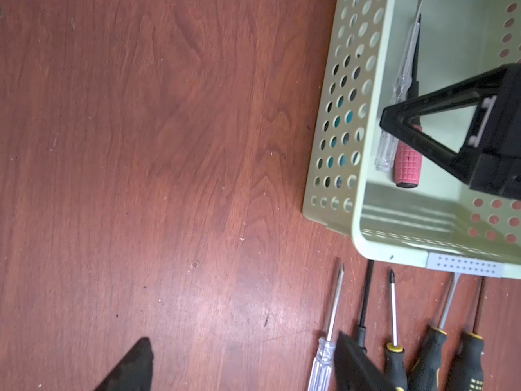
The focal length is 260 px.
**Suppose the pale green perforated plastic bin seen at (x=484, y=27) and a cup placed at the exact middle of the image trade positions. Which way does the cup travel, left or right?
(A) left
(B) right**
(B) right

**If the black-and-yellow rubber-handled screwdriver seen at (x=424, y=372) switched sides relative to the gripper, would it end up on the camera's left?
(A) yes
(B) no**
(A) yes

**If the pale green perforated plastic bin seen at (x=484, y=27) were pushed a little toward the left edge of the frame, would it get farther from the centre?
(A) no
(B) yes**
(A) no

